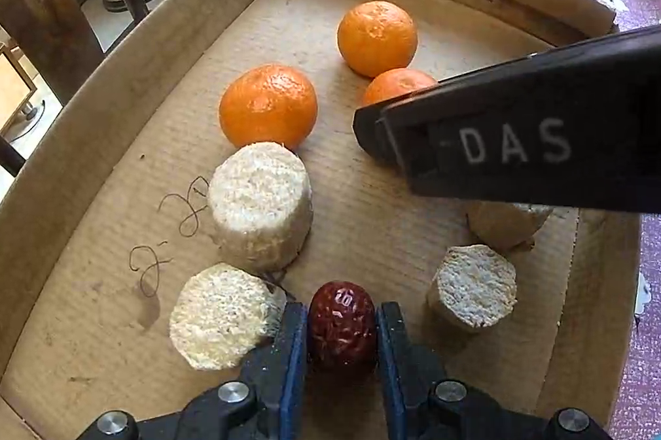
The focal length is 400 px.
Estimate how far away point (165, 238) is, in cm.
14.1
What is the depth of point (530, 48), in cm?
19.8
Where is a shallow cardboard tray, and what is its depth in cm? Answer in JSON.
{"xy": [54, 336], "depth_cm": 12.3}
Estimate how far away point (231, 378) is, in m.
0.120
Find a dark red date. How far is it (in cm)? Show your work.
Pixel: (341, 316)
Opposite edges: (342, 281), (342, 370)
Apparent size = 370 - 281 = 89 px
Real size ≈ 2.7 cm
Distance = focal length * real size / apparent size = 400 * 2.7 / 89 = 12.1 cm
